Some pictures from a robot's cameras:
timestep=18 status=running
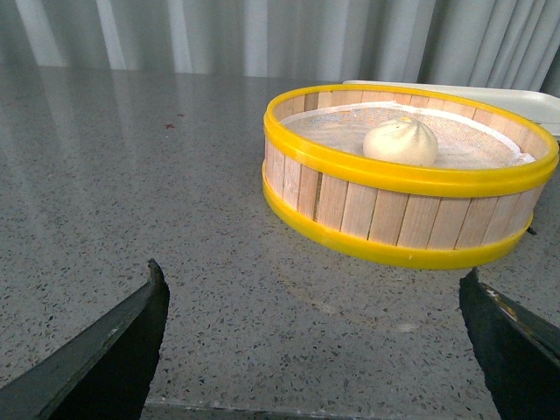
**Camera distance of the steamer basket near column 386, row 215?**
The steamer basket near column 386, row 215 sits about 0.207 m away.

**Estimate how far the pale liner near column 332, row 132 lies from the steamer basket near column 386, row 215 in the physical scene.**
Just about 0.167 m.

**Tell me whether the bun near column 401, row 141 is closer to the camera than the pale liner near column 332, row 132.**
Yes

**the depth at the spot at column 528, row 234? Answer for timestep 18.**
It's roughly 0.265 m from the lens.

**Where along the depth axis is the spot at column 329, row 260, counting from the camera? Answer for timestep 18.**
Close to 0.226 m.

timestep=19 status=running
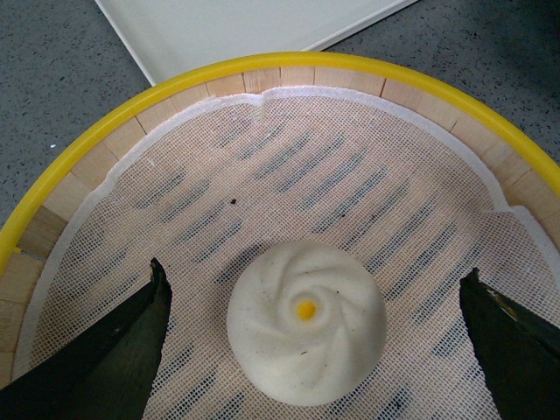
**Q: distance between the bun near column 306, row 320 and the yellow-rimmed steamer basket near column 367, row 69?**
Approximately 0.111 m.

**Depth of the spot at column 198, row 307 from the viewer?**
It's roughly 0.148 m from the lens.

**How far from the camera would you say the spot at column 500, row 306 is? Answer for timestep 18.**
It's roughly 0.083 m from the lens.

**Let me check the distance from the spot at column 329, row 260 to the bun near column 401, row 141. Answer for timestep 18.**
About 0.112 m.

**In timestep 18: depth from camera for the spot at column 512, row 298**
Close to 0.204 m.

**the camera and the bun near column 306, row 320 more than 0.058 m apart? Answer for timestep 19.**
Yes

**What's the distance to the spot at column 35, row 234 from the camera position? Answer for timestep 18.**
0.237 m from the camera.

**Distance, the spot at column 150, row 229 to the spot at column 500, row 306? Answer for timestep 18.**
About 0.218 m apart.

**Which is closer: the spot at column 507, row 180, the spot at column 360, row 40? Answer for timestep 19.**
The spot at column 507, row 180 is the nearer one.

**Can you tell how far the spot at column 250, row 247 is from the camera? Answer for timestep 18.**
I'd estimate 0.235 m.

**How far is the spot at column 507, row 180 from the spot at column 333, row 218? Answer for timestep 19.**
~0.074 m

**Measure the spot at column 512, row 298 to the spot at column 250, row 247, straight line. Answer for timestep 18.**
Around 0.162 m.

